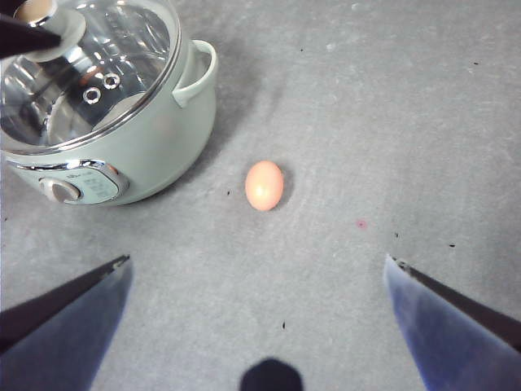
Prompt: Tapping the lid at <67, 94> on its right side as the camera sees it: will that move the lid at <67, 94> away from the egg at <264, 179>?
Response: Yes

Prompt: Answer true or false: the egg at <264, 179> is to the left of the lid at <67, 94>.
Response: False

